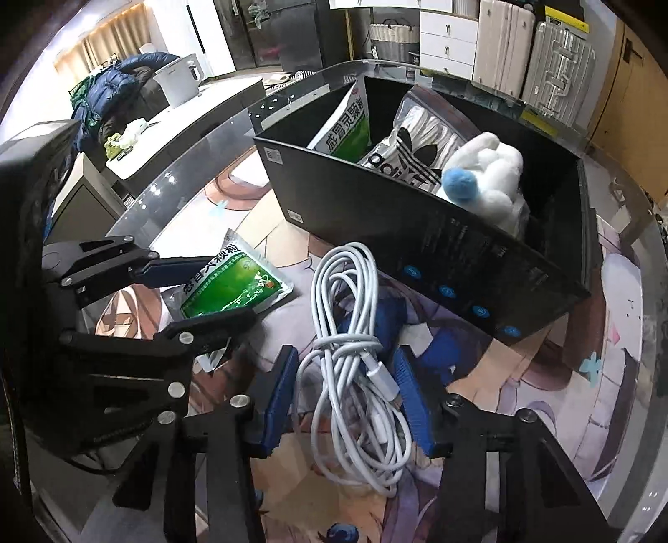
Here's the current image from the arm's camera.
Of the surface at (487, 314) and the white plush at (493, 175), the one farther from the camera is the surface at (487, 314).
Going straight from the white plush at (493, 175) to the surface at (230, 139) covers 325 millimetres.
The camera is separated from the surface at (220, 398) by 128 millimetres.
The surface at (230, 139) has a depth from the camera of 273 millimetres.
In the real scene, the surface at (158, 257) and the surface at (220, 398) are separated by 94 millimetres, point to point.
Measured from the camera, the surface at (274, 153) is 116 millimetres away.
